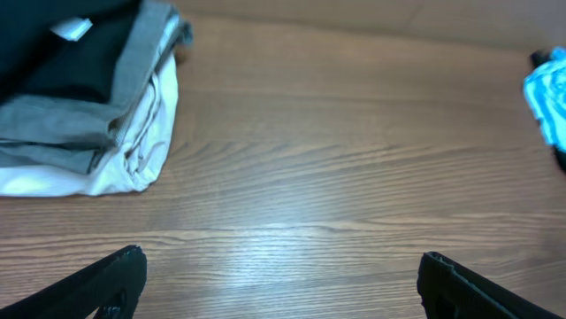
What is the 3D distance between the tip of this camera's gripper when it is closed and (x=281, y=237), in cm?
29.1

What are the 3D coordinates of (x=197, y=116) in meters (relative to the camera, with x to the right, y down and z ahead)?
(-0.128, -0.064, 0.424)

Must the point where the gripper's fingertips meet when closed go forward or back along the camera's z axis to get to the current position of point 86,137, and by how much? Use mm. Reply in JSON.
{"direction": "forward", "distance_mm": 180}

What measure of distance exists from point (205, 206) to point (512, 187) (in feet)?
1.697

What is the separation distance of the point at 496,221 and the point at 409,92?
263 mm

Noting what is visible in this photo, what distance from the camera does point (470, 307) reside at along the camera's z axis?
0.071m

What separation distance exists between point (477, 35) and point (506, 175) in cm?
32.9

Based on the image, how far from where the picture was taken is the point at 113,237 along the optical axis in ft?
1.103

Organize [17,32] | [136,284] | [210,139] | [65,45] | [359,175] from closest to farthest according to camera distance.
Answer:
[136,284], [17,32], [65,45], [210,139], [359,175]

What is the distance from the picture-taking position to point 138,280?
92 millimetres

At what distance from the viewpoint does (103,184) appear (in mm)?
328

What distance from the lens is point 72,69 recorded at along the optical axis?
0.906 feet

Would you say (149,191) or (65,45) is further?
(149,191)

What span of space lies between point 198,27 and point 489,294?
1.761ft

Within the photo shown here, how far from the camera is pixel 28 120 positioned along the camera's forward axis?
26.7cm

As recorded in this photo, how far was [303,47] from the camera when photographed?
52.6cm

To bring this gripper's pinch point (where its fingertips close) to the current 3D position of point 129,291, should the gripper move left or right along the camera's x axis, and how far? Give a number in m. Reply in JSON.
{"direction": "left", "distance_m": 0.046}

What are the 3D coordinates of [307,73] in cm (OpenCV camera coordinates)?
(4.0, -15.0, 50.2)

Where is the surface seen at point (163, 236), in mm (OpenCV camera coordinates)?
(-148, 92, 348)

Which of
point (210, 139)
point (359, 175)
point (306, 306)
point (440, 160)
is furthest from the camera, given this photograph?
point (440, 160)

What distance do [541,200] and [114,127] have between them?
67.0 centimetres

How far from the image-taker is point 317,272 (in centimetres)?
37.0

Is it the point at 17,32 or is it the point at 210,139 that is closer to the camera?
the point at 17,32

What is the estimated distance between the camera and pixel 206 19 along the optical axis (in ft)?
1.659

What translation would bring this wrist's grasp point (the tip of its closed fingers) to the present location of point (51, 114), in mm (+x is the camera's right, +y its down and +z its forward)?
(-222, -77, 177)

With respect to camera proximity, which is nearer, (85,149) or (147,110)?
(85,149)

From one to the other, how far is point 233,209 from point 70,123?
0.658 ft
